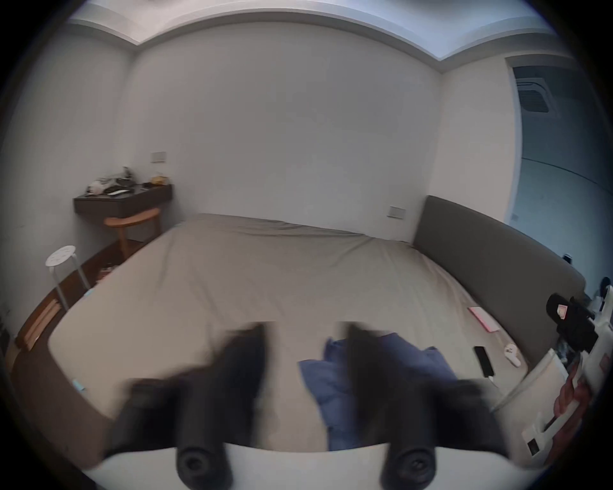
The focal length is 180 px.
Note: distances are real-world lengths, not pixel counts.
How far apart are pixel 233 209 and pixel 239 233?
39.4 centimetres

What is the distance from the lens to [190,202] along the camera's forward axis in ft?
4.42

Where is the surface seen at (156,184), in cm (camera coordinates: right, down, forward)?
(-126.1, -51.5, 112.4)

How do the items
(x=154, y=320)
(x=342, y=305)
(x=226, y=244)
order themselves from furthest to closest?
(x=226, y=244) > (x=342, y=305) > (x=154, y=320)

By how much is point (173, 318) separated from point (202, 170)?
1.25m

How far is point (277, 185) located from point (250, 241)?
54.1 cm

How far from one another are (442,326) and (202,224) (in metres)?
1.54

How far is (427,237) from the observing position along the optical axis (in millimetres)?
1350

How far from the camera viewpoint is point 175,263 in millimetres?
701

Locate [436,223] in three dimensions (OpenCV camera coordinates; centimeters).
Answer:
(107.1, -18.7, 124.7)

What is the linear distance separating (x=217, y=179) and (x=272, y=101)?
743 millimetres

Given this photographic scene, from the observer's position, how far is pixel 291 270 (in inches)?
33.19

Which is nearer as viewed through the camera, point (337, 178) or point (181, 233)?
point (181, 233)

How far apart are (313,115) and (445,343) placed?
1.58 meters

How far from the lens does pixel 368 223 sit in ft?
4.94

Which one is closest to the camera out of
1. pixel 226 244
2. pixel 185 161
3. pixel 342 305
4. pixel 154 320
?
pixel 154 320

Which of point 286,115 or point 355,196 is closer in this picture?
point 286,115

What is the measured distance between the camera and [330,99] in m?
1.08

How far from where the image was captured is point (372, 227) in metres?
1.52

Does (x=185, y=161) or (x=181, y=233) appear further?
(x=185, y=161)

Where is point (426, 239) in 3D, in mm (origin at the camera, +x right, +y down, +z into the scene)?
(1038, -53, 1360)

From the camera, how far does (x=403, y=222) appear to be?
1.52 metres

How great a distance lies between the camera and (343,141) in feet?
4.02
